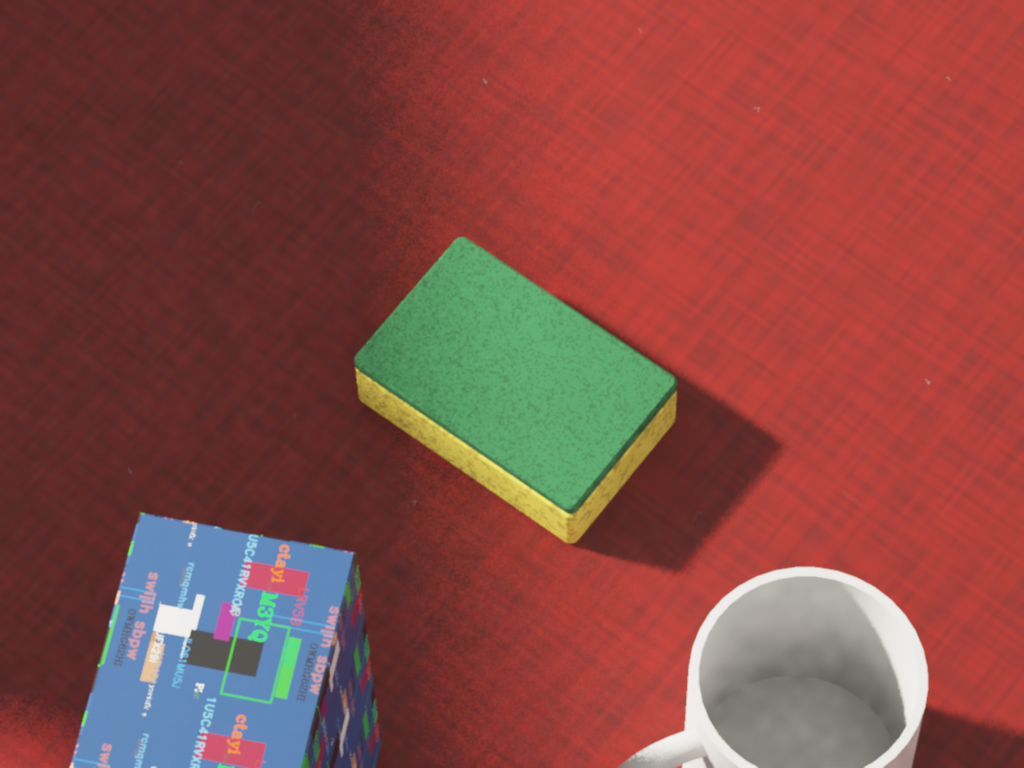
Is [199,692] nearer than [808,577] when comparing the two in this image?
Yes

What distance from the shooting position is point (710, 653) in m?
1.300

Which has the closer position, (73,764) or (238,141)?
(73,764)

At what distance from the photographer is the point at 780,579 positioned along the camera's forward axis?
4.219ft

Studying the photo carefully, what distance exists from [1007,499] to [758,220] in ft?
0.465

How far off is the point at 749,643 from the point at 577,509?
0.082 metres

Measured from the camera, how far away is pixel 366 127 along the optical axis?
1468 mm

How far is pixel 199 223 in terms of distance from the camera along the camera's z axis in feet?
4.760

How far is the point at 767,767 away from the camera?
1350 mm

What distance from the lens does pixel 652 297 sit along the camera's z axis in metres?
1.435

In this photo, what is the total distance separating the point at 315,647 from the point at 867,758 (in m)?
0.244

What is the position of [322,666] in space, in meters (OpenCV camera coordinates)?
(-0.058, 0.086, 1.193)

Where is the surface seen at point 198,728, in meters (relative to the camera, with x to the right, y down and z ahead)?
(-0.095, 0.104, 1.185)

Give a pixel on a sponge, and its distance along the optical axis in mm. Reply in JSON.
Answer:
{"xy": [516, 389], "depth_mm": 1383}

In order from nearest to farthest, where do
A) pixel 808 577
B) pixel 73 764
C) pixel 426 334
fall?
pixel 73 764 → pixel 808 577 → pixel 426 334

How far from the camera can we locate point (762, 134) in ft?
4.802

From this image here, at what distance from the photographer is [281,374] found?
142.3 centimetres

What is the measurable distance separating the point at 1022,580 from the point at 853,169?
0.571 ft
